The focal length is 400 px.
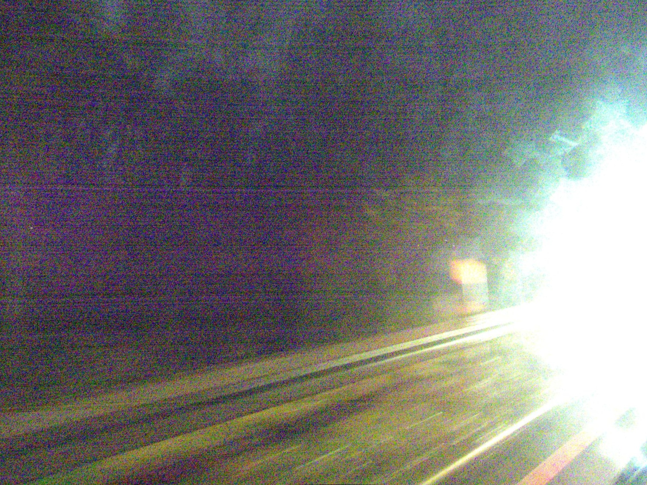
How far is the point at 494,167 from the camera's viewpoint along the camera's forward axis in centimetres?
4609

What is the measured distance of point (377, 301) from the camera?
790 cm

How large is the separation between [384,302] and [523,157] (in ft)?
144

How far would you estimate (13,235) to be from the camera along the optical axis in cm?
487

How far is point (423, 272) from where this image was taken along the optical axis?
8368 mm

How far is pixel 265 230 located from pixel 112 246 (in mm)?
3235

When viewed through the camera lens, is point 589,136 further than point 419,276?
Yes

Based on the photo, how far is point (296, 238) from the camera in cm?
778

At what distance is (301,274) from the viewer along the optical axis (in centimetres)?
736

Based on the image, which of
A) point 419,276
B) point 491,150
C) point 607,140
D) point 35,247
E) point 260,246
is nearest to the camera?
point 35,247

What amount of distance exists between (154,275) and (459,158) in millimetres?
50837

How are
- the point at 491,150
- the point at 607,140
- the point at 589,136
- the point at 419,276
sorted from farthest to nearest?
the point at 491,150
the point at 607,140
the point at 589,136
the point at 419,276

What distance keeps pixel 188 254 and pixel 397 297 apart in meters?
4.09

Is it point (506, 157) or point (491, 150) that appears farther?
point (491, 150)

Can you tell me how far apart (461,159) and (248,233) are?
48.6 meters

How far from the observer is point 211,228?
699 cm

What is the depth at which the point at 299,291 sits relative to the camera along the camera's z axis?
7.31 metres

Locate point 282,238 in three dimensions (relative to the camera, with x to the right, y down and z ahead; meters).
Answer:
(-0.76, -0.07, 7.42)

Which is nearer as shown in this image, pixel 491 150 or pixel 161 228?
pixel 161 228

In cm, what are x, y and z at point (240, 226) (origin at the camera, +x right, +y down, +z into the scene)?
(-157, -29, 769)

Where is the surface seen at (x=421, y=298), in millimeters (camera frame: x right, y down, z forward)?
(2164, 1202, 8820)

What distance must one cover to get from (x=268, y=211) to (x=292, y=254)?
3.92ft

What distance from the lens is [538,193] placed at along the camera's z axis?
1545 cm
